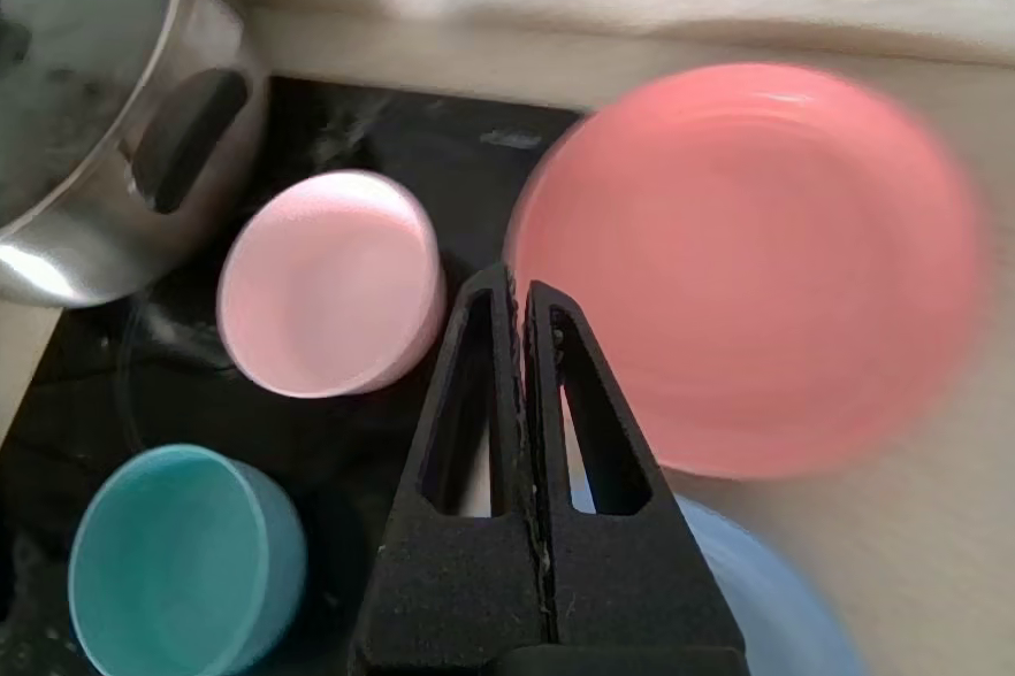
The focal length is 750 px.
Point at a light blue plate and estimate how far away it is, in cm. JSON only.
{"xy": [808, 670], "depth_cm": 29.8}
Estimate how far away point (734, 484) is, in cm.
33.5
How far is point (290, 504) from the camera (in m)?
0.403
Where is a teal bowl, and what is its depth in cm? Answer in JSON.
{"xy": [189, 542], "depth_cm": 40.8}
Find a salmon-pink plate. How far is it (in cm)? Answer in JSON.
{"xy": [746, 216], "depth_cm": 37.3}
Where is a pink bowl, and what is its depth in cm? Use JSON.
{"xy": [332, 297], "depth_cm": 41.8}
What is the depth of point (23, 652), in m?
0.426
